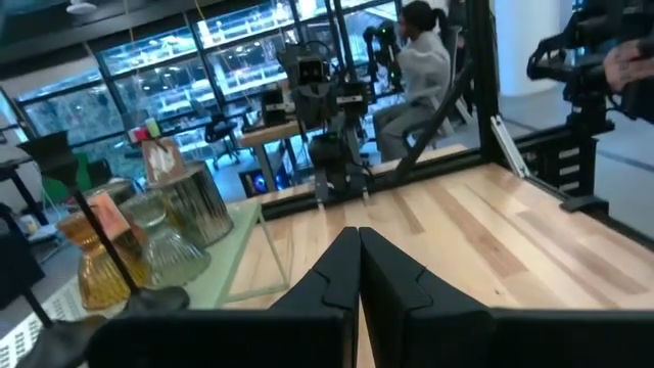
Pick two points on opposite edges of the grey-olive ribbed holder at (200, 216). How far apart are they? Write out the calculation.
Real size ≈ 8.7 cm
Edges: (178, 177), (217, 240)
Size in the image = √((217 − 178)² + (240 − 177)²) = 74 px
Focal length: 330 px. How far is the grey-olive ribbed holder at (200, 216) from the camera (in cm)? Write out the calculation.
Distance = focal length × real size ÷ size in the image = 330 × 8.7 ÷ 74 = 38.8 cm
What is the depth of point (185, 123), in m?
3.715
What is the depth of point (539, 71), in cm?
87.8
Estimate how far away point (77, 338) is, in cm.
26.7
